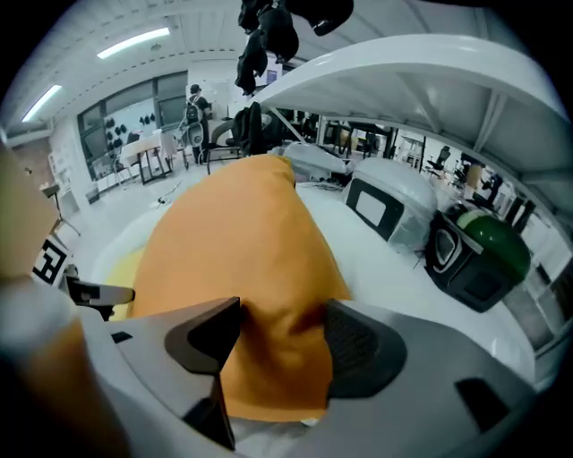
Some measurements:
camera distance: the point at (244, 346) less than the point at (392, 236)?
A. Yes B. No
A. Yes
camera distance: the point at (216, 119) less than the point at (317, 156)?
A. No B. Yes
A. No
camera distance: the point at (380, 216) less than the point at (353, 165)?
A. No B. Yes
B. Yes
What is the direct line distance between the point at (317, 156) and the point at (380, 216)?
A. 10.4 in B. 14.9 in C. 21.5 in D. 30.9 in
C. 21.5 in
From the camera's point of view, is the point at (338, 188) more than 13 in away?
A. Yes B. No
A. Yes
